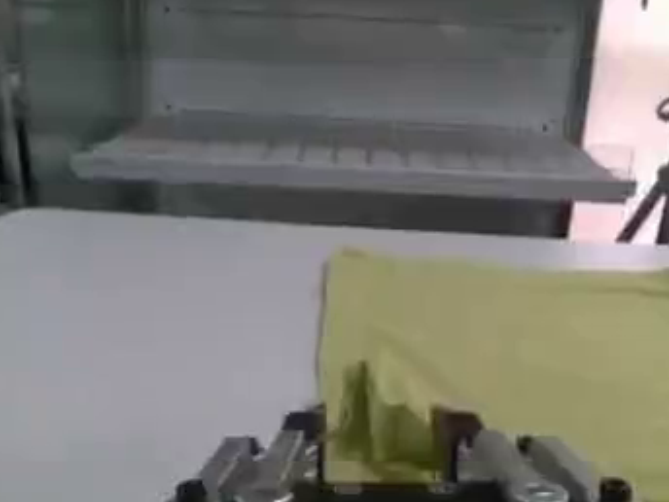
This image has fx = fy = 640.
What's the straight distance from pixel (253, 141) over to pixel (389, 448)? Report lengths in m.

My estimate is 0.95 meters.

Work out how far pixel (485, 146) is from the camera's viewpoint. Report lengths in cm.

Somewhere near 120 centimeters.

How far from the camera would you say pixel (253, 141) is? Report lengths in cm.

The camera is 117 centimeters from pixel (253, 141).

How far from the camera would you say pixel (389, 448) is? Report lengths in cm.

28 centimeters.

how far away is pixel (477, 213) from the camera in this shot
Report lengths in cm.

Approximately 138 centimeters.

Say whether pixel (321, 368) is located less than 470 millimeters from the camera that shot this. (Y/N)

Y

